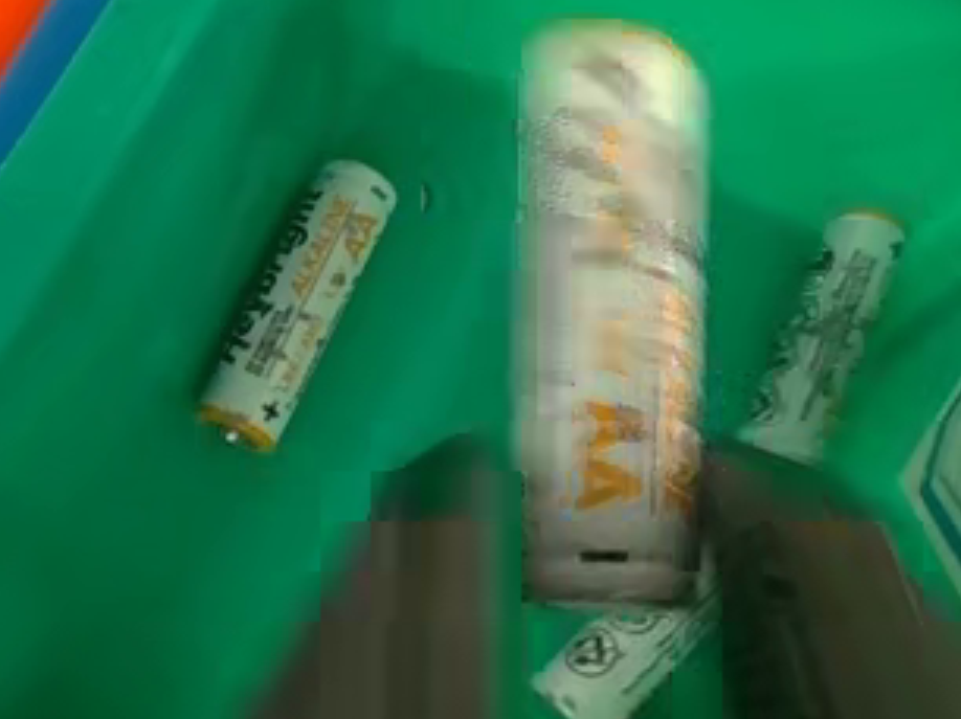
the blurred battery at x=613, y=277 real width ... 1.6 centimeters
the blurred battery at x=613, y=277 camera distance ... 10.1 centimeters
